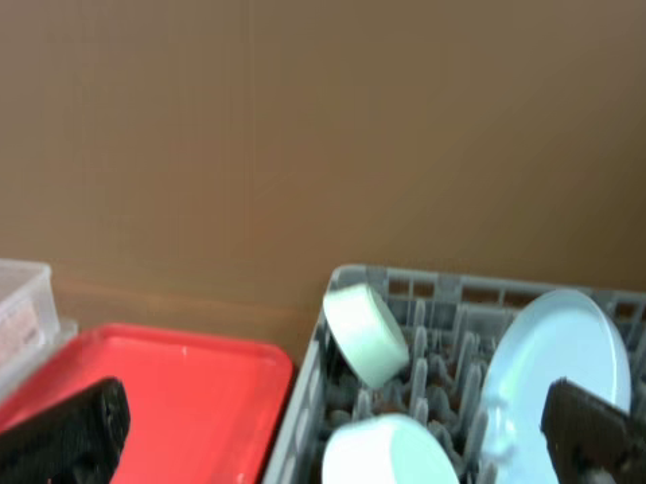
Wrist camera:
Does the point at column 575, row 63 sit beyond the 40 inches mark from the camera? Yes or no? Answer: no
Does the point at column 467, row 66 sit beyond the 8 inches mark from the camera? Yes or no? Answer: yes
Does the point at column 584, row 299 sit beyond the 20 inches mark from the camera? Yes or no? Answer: no
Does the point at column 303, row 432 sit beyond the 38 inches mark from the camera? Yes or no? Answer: no
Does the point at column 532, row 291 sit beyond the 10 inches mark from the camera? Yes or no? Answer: yes
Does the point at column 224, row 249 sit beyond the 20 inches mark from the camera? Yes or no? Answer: yes
